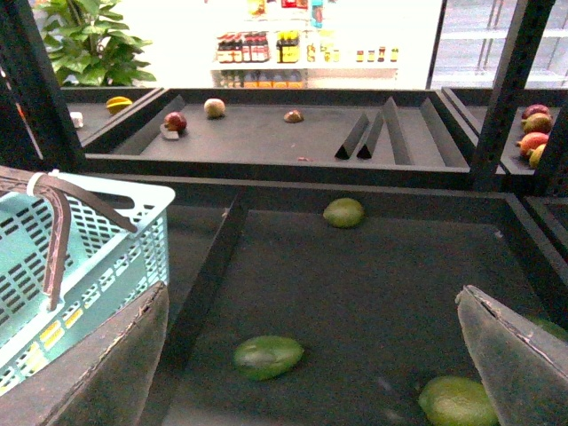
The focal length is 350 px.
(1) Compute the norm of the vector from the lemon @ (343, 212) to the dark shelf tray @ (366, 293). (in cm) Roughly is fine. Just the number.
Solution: 21
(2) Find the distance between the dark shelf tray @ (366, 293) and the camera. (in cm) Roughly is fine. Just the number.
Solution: 65
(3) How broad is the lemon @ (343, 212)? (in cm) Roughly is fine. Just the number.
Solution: 9
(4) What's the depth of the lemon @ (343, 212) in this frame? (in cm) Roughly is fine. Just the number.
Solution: 80
